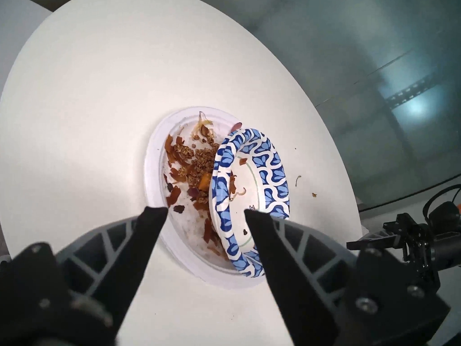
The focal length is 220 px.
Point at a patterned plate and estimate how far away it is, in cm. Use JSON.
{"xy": [247, 155], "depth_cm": 31.7}
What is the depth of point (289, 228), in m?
0.096
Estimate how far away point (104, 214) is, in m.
0.208
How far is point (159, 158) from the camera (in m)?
0.251
